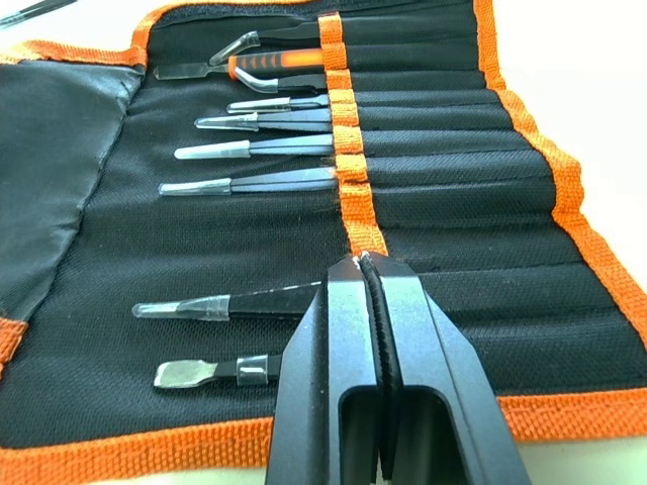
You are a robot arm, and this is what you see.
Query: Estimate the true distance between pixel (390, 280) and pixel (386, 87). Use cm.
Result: 11.1 cm.
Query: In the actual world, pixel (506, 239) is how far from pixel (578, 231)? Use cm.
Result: 2.1 cm.
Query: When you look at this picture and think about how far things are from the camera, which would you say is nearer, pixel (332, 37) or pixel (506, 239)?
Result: Pixel (506, 239).
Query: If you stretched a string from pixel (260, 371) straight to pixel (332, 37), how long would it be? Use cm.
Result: 14.8 cm.
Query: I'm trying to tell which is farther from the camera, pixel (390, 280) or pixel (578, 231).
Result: Pixel (578, 231).
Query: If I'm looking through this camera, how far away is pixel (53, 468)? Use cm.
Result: 8.2 cm.
